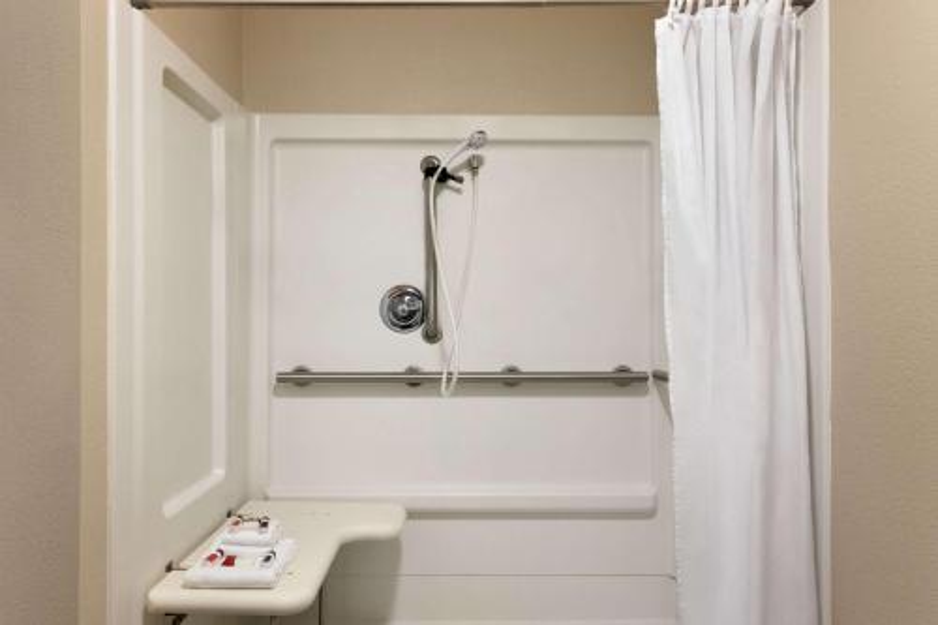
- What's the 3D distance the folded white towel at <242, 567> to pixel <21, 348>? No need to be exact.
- 80 centimeters
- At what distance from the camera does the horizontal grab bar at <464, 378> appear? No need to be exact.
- 253 centimeters
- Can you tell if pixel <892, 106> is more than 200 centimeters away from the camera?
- no
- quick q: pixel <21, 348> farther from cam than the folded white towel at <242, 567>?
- no
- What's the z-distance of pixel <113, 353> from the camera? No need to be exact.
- 172 centimeters
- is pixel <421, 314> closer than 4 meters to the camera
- yes
